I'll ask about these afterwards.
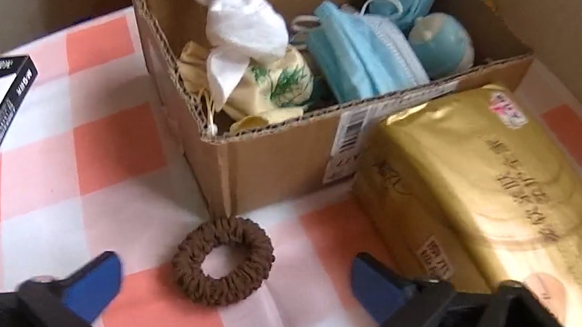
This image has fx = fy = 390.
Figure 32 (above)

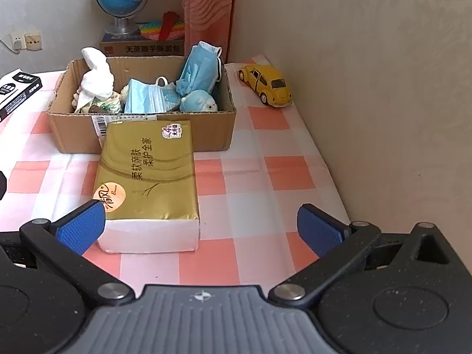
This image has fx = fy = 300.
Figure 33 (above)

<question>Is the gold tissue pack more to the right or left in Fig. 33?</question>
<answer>left</answer>
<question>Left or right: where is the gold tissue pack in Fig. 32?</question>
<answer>right</answer>
